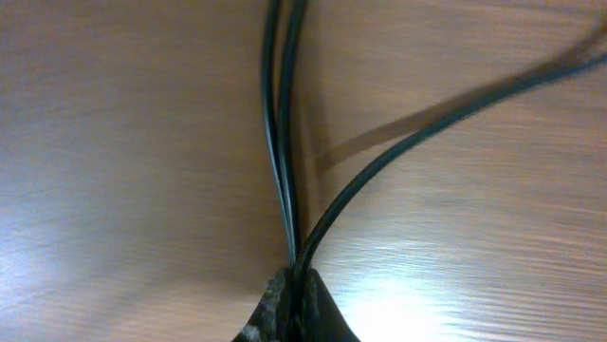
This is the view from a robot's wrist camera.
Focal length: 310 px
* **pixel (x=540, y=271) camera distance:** 9.8 centimetres
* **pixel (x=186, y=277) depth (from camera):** 9.5 centimetres
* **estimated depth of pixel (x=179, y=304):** 9.6 centimetres
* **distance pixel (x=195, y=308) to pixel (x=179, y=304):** 0.5 centimetres
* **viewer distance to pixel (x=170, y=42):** 8.4 centimetres
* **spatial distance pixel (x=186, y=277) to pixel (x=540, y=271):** 11.3 centimetres
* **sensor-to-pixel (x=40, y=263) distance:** 9.3 centimetres
